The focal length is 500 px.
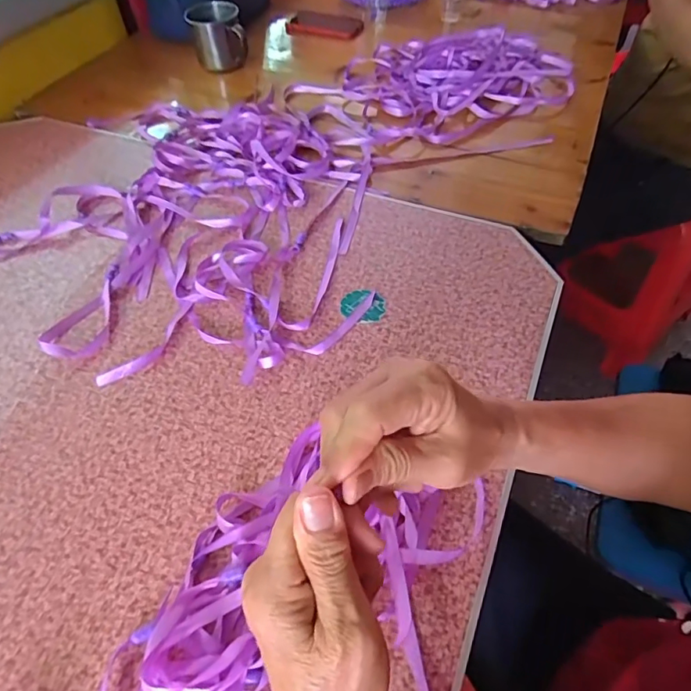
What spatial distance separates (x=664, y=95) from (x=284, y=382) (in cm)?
80.8

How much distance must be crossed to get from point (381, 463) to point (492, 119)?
61.3 centimetres

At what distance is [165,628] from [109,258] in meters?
0.393

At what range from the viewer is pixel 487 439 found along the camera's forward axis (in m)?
0.268

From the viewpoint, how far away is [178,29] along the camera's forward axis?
35.90 inches

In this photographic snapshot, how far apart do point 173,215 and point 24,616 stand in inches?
16.71

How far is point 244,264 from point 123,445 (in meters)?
0.218

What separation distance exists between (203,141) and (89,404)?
0.417m

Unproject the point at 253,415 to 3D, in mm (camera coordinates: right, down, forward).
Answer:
(-79, 61, 433)

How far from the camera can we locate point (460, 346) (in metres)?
0.467

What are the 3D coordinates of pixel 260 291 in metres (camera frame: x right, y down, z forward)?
(-0.089, -0.057, 0.527)

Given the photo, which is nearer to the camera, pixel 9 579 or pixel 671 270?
pixel 9 579

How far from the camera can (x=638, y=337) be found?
1.182 metres

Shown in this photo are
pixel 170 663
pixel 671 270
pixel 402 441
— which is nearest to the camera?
pixel 402 441

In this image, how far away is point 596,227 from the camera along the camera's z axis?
3.059ft

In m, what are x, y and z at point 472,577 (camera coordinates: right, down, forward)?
(0.089, 0.162, 0.345)

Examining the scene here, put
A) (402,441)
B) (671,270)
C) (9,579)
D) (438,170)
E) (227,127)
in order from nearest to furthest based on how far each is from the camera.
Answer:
(402,441), (9,579), (438,170), (227,127), (671,270)

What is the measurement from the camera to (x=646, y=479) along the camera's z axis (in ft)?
1.128

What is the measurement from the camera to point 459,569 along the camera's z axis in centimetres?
34.9

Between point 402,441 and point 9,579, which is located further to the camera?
point 9,579

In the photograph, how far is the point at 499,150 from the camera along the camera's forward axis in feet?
2.127

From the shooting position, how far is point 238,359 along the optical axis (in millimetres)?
467

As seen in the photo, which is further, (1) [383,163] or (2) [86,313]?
(1) [383,163]
